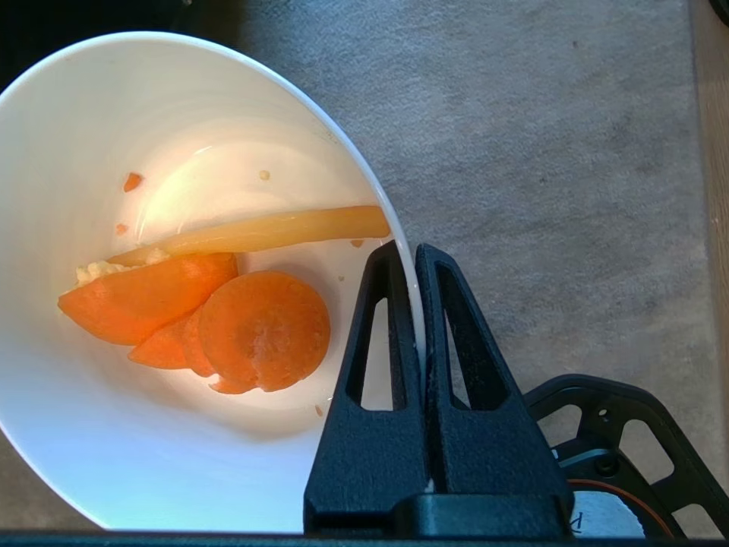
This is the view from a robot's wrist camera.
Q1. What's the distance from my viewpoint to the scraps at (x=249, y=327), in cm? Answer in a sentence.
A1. The depth is 13.3 centimetres.

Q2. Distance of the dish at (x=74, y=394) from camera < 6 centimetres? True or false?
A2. False

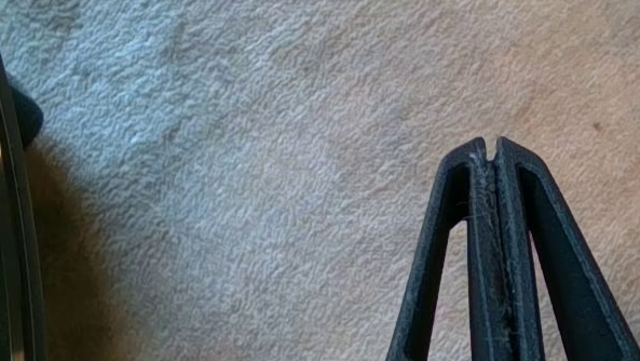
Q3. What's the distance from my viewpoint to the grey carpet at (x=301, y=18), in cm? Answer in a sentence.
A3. The depth is 69.0 centimetres.

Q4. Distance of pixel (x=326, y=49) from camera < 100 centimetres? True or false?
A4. True

